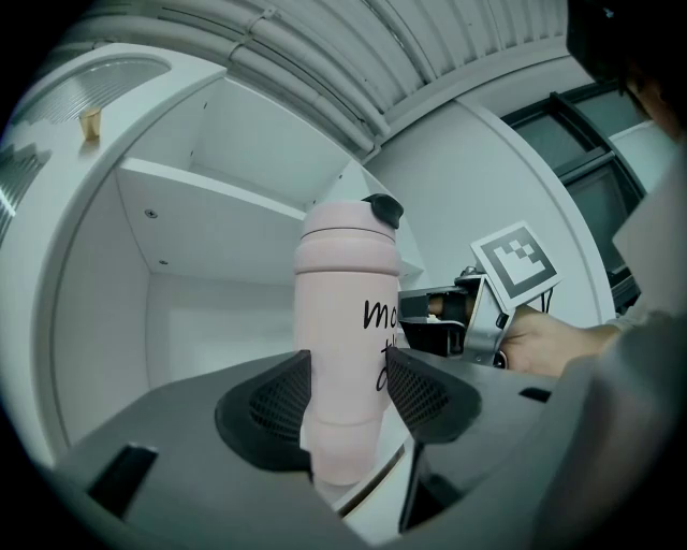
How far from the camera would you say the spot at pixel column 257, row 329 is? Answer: Its depth is about 0.298 m.
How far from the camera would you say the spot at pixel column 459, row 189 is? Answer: Its depth is about 0.732 m.
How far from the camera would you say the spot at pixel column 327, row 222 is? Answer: Its depth is about 0.092 m.
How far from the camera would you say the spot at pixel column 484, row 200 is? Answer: Its depth is about 0.644 m.
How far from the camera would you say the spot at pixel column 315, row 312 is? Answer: Its depth is about 0.090 m.
